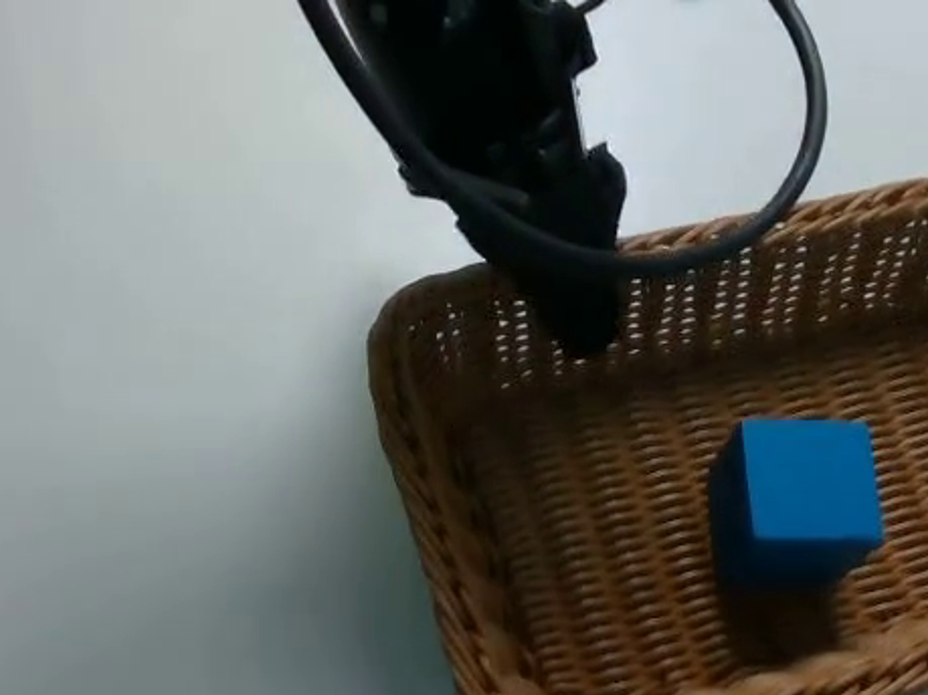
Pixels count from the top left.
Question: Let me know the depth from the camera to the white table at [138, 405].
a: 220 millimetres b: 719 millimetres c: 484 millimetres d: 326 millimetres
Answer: c

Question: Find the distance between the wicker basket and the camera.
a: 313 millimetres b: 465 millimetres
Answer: b

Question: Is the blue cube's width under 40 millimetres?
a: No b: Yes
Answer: a

